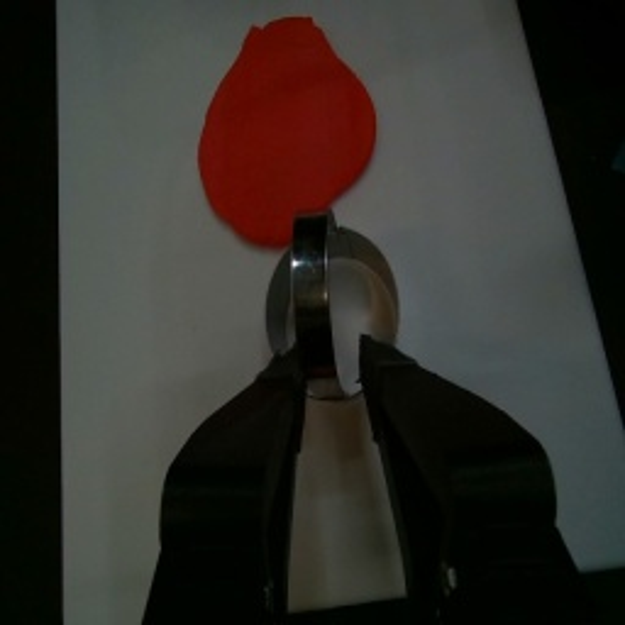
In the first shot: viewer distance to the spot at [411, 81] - 21.0 cm
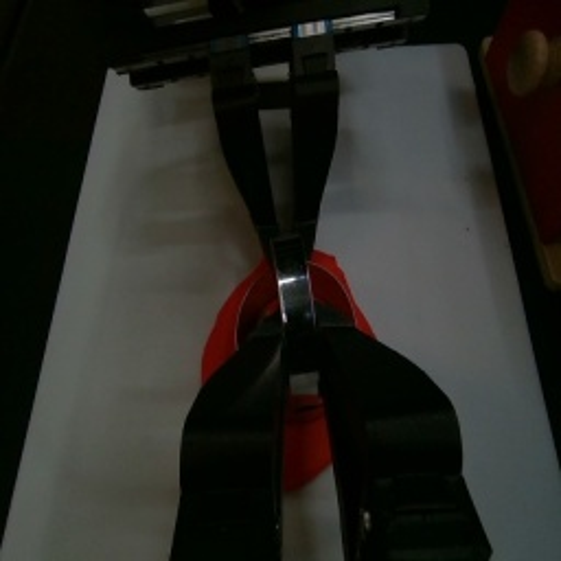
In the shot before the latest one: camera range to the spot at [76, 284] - 23.4 cm
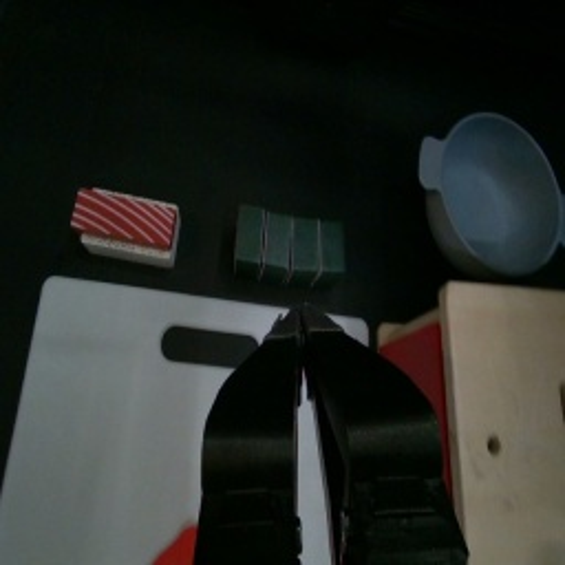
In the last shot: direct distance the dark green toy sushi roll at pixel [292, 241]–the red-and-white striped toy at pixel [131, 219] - 12.6 cm
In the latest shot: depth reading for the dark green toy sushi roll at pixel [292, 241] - 28.0 cm
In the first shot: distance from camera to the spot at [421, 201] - 19.8 cm
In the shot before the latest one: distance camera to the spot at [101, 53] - 29.6 cm
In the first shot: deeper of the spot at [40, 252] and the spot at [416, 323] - the spot at [40, 252]
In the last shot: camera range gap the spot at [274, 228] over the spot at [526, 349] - 7.5 cm
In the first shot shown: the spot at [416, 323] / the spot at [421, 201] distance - 4.9 cm
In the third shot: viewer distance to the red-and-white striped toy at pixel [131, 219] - 26.5 cm
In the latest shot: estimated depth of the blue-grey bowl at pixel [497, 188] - 34.0 cm
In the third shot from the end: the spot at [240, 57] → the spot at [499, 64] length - 14.4 cm
